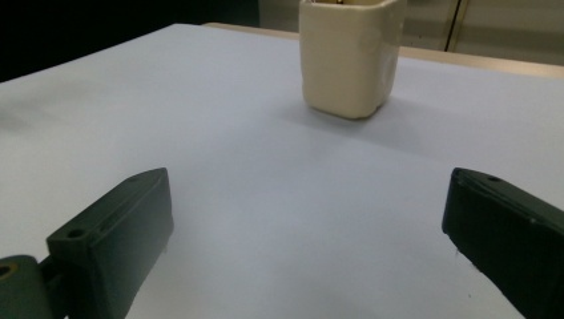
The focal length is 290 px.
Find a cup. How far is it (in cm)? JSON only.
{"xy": [349, 56], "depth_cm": 25.5}
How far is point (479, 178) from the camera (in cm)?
7.8
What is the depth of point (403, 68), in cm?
38.9
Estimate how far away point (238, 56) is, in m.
0.476
